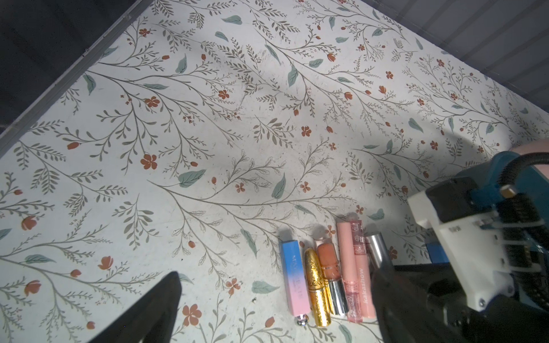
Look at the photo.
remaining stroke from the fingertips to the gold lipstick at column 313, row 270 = 85mm
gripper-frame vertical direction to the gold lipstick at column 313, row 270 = Down
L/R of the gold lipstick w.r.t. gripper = Right
